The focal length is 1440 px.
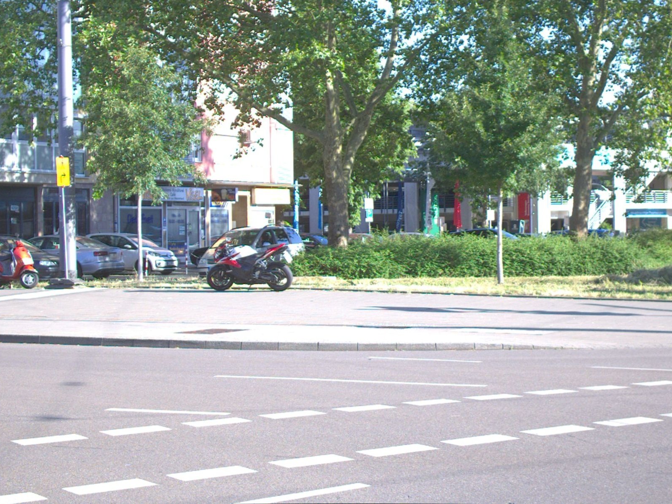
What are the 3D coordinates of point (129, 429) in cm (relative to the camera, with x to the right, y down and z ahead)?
(-153, 131, 1071)

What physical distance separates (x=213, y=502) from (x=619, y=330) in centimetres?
1401

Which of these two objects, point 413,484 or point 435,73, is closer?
point 413,484

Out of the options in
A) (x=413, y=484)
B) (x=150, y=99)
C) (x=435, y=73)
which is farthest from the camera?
(x=435, y=73)

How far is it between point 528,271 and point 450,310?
1053 cm

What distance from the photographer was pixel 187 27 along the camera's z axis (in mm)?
40914

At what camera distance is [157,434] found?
34.1 feet

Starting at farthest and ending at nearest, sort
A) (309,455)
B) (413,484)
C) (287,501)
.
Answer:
(309,455)
(413,484)
(287,501)

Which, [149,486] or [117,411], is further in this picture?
[117,411]

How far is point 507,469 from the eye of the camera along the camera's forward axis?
8.72 metres

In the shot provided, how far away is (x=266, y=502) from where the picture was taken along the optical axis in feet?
25.8

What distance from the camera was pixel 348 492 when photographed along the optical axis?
8.20m

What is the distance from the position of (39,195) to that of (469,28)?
18.3 m

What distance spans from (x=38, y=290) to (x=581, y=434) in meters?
22.2

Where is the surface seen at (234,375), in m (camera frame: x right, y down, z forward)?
(-1.02, 1.23, 14.46)

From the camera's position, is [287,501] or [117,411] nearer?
[287,501]

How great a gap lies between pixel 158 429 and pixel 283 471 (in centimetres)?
198

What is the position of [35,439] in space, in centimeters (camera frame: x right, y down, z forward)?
(-211, 131, 1014)

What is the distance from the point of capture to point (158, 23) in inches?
1626

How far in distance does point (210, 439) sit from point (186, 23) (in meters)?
33.0

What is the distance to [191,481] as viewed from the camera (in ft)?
28.3

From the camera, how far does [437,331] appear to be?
67.2 feet

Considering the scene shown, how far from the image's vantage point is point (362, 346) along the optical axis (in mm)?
18577
